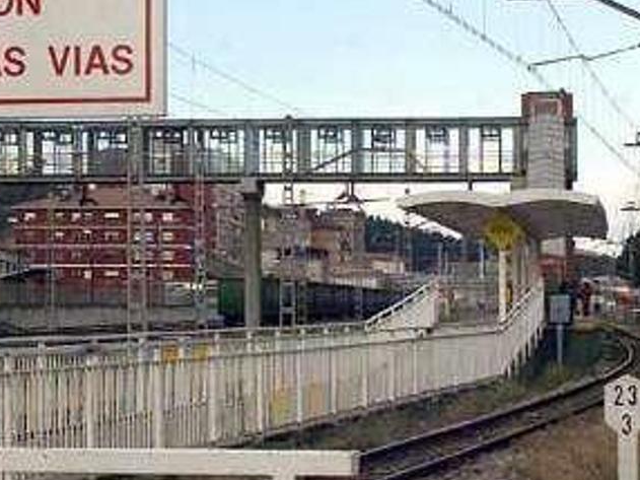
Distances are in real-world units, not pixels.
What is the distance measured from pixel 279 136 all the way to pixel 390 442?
52989 mm

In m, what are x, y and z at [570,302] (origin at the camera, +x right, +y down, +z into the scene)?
(7.49, 1.88, 53.72)

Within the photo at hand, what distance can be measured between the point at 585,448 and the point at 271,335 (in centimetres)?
693

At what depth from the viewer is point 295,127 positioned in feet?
260

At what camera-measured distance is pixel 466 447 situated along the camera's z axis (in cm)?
2678

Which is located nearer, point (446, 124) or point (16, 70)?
point (16, 70)

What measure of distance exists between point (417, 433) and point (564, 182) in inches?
1964

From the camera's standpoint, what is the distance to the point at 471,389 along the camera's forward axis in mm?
41219

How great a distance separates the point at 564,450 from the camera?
2254cm

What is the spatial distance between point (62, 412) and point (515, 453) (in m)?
8.63

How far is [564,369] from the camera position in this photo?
167 ft

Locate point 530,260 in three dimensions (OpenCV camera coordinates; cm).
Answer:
(644, 62, 5490)

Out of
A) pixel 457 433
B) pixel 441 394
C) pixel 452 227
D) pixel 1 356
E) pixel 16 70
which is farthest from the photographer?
pixel 452 227

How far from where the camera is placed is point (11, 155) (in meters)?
78.9

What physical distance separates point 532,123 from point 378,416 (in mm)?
46013

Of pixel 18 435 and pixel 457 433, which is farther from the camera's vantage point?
pixel 457 433

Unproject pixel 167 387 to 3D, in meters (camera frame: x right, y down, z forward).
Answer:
(-1.84, 1.78, 21.86)

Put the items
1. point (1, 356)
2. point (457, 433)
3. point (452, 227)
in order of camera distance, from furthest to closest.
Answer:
point (452, 227)
point (457, 433)
point (1, 356)

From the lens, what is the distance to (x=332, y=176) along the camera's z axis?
78003mm

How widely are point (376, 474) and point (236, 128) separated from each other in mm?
58172

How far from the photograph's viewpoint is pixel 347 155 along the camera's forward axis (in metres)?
78.1

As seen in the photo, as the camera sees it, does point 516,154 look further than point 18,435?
Yes

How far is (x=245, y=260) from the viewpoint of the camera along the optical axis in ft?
232
